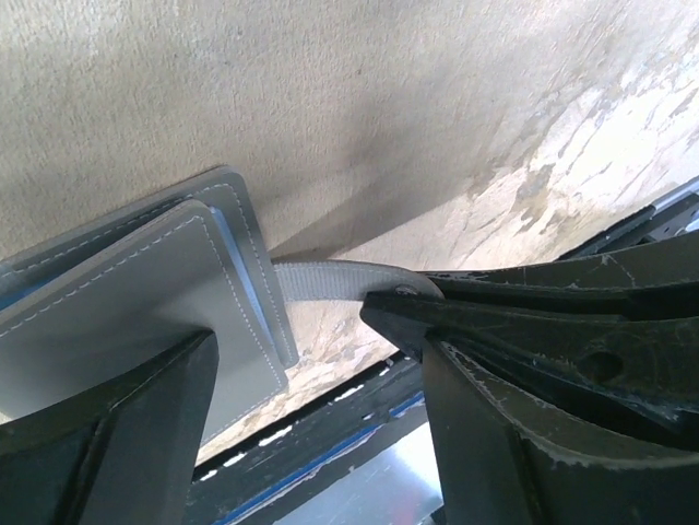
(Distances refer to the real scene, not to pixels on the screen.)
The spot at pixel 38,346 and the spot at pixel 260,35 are three inches apart.
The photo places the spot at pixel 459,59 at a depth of six inches.
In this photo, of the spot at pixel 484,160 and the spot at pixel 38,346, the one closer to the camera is the spot at pixel 38,346.
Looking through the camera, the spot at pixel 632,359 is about four inches away.
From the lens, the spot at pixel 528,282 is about five inches away.
